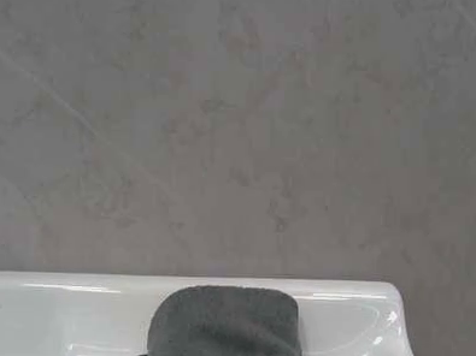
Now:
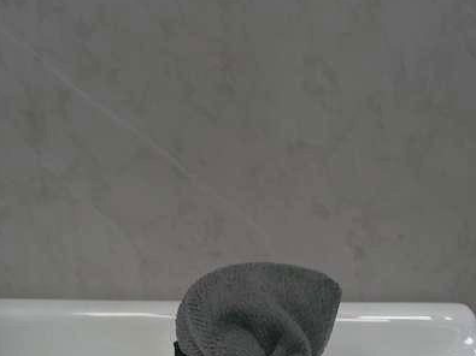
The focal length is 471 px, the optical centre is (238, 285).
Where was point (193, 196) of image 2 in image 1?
[99, 155]
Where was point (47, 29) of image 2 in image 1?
out of view
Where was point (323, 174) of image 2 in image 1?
[242, 137]
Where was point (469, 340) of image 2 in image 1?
[392, 319]
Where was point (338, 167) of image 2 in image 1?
[257, 130]
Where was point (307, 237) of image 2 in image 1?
[225, 206]
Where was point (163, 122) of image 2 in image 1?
[64, 68]
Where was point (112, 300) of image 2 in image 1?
[10, 270]
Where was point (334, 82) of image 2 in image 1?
[253, 34]
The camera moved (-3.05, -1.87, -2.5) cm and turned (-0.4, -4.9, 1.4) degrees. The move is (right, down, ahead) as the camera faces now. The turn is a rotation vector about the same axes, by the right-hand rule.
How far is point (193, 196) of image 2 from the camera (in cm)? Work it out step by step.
Same point in image 1: (99, 155)
Lens distortion: small
With the camera's turn undone = (99, 155) rotated by (0.4, 4.9, -1.4) degrees = (139, 157)
Parallax in x = 139 − 193 = -54 px
Pixels from centre = 139 − 238 = -99 px
Depth = (focal length × move right − pixels from centre × move ahead) / parallax = (471 × (-3.05) − (-99) × (-2.5)) / (-54) = (-1436.55 − 247.5) / (-54) = -1684.05 / (-54) = 31.2 cm
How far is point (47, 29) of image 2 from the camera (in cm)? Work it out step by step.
Same point in image 1: out of view, so can't triangulate
Depth ≈ 27.4 cm
